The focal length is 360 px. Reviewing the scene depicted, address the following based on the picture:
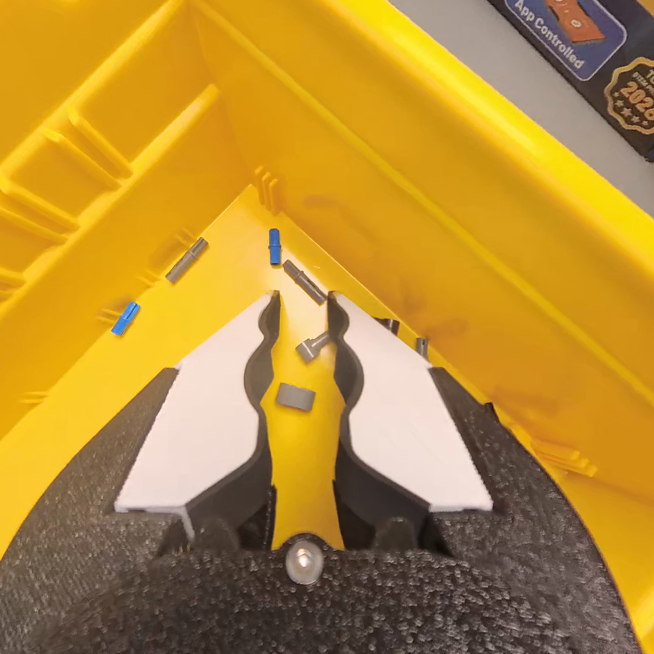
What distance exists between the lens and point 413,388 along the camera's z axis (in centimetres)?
8.9

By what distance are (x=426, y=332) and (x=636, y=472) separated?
0.244 ft

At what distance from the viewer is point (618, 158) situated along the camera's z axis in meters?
0.168

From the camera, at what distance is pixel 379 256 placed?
0.121m

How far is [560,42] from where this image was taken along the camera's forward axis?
0.160 metres

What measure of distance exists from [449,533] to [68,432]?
0.512ft

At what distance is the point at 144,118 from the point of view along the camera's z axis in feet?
0.320

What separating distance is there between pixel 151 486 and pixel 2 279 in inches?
3.14

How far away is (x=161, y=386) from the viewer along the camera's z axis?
0.281 feet

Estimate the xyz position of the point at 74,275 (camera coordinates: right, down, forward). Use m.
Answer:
(-0.084, -0.017, 0.114)

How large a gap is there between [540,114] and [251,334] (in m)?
0.167

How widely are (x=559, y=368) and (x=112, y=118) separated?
0.437ft

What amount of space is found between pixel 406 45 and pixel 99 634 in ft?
0.304

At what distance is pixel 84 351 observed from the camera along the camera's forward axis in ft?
0.481

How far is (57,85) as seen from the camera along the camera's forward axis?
77 millimetres

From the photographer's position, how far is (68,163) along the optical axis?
0.293 ft

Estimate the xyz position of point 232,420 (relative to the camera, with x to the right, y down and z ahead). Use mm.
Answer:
(-21, 21, 77)

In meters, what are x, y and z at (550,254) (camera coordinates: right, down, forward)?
(0.041, -0.013, 0.068)
